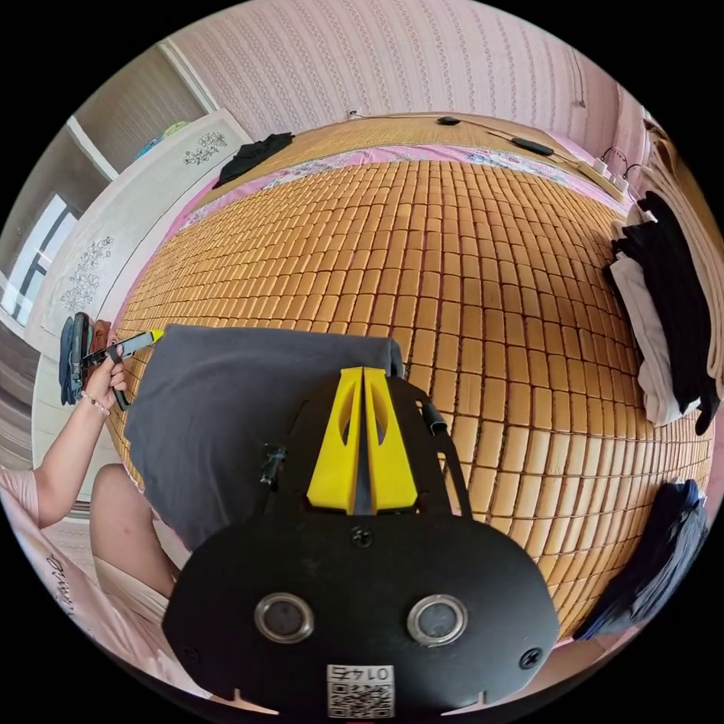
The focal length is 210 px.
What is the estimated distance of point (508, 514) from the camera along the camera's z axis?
0.13m

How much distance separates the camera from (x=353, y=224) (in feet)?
0.98

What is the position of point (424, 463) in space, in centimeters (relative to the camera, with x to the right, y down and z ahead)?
(2.1, 3.5, 6.6)

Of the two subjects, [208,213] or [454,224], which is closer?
[454,224]

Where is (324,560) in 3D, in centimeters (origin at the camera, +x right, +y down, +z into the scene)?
(-0.9, 4.6, 3.7)

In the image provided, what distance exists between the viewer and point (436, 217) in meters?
0.27

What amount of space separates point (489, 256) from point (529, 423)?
20.0 cm

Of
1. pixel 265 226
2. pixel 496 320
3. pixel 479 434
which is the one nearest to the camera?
pixel 479 434

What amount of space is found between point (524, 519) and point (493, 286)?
0.24 metres

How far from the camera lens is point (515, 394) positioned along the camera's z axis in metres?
0.16

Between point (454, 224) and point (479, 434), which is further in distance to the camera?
point (454, 224)

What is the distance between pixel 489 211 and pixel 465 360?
26.9 centimetres

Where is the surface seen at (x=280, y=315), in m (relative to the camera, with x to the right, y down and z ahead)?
(-0.108, -0.063, 0.269)

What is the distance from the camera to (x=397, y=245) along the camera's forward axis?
10.15 inches

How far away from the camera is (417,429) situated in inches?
3.11

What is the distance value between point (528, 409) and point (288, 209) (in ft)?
1.75

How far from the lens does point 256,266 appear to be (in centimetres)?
32.9

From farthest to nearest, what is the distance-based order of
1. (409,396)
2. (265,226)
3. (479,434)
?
(265,226), (479,434), (409,396)

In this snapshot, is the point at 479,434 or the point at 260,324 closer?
the point at 479,434

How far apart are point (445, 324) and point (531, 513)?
0.651 ft

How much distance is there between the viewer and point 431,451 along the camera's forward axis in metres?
0.07

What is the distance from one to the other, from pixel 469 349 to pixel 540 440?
0.11m

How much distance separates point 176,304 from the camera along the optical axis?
37.4cm
